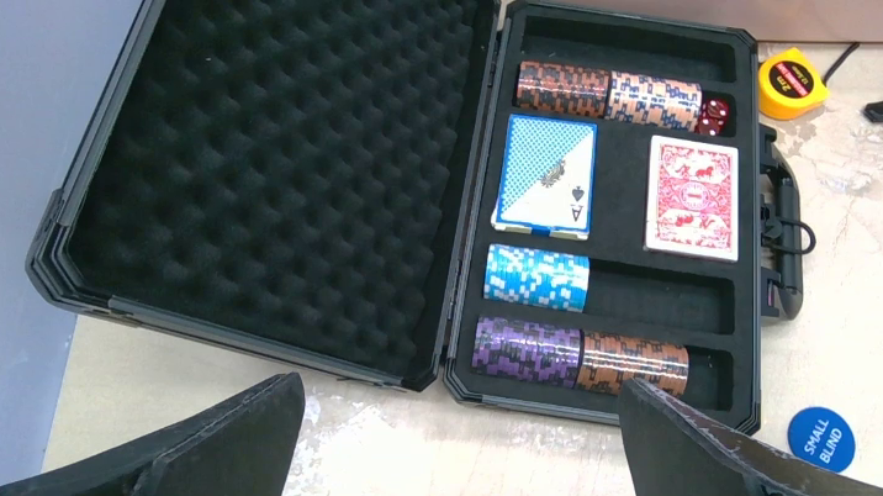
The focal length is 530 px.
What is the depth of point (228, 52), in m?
0.28
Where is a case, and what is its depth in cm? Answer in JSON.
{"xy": [266, 228], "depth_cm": 29.4}
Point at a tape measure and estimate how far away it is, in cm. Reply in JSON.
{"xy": [793, 91], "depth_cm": 46.1}
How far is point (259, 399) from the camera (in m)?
0.12
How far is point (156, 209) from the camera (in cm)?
24.9
